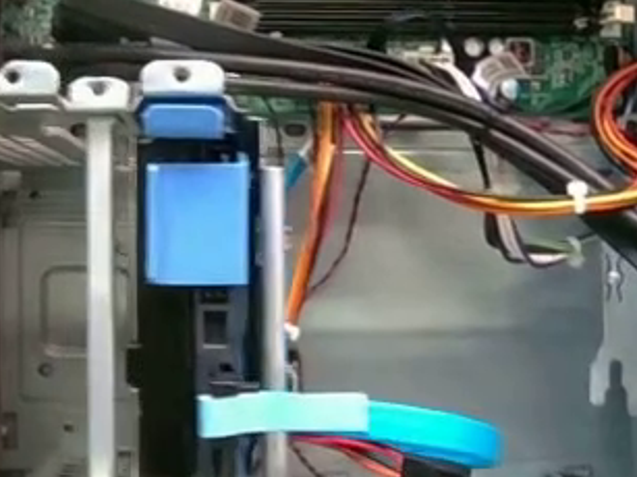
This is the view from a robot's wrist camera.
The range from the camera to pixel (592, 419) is 34.6 centimeters.
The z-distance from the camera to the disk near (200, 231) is 17.4 centimeters.
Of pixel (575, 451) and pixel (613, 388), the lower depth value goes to pixel (613, 388).
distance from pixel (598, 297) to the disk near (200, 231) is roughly 16.7 centimeters
